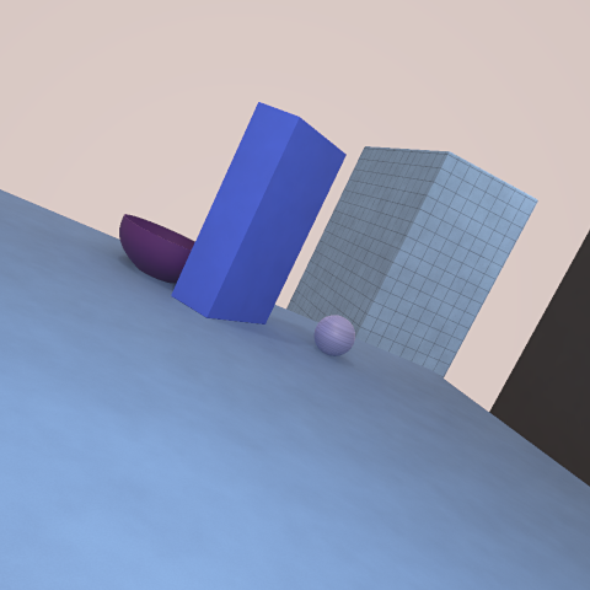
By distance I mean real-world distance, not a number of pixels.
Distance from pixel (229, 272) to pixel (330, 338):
7.4 inches
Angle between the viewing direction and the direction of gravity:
84°
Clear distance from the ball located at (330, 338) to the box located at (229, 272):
2.6 inches
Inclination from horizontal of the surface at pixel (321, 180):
90°
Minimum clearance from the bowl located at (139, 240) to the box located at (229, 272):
0.4 inches
